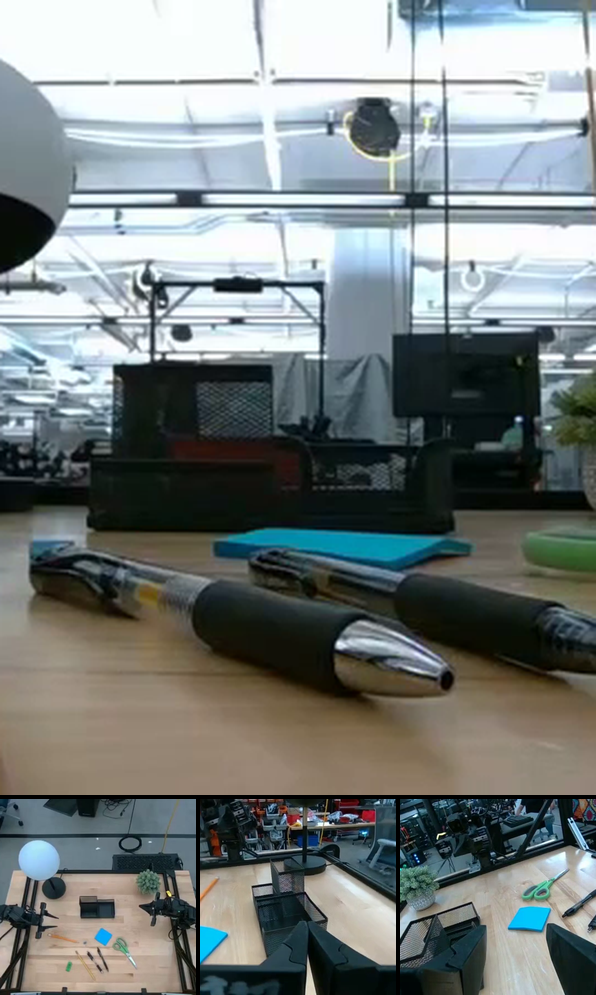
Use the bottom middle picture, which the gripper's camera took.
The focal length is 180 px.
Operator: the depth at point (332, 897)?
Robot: The depth of point (332, 897) is 17.9 in.
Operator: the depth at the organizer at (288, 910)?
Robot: The depth of the organizer at (288, 910) is 14.5 in.
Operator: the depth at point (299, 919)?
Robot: The depth of point (299, 919) is 14.4 in.
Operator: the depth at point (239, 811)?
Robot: The depth of point (239, 811) is 19.5 in.
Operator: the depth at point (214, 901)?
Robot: The depth of point (214, 901) is 17.3 in.
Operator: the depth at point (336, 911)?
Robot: The depth of point (336, 911) is 15.6 in.
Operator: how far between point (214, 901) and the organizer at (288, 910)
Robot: distance from point (214, 901) to the organizer at (288, 910) is roughly 8.1 in
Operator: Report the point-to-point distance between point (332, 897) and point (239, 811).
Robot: The actual distance between point (332, 897) and point (239, 811) is close to 14.0 in.
